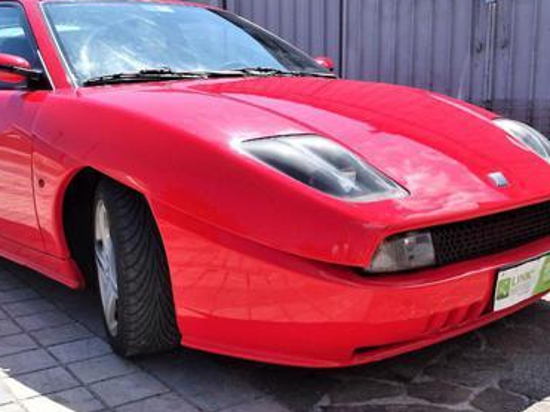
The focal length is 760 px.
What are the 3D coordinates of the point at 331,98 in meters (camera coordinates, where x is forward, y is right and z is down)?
(3.00, 0.22, -0.42)

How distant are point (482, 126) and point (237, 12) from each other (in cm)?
578

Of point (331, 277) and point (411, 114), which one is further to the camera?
point (411, 114)

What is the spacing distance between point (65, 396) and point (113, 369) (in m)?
0.24

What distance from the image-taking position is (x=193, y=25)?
3680mm

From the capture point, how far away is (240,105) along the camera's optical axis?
2667 mm

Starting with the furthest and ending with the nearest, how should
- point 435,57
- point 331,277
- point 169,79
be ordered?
point 435,57
point 169,79
point 331,277

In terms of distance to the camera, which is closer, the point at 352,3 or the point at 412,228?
the point at 412,228

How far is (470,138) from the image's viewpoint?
2799 mm

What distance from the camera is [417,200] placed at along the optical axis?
2.28 meters

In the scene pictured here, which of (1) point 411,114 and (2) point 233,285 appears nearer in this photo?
(2) point 233,285

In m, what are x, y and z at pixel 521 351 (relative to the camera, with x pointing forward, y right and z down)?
(2.88, 0.92, 0.55)

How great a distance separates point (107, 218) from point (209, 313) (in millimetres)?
594

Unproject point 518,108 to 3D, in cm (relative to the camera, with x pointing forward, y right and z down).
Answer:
(654, 204, -81)

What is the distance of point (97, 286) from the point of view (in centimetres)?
326

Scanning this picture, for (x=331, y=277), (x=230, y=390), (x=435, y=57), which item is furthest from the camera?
(x=435, y=57)

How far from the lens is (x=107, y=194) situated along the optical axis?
270 cm

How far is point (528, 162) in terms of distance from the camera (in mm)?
2784

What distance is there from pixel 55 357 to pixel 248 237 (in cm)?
110

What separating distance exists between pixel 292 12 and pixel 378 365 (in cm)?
570

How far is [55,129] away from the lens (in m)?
2.88

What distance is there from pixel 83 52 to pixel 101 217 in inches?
31.7

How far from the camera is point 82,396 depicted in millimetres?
2539
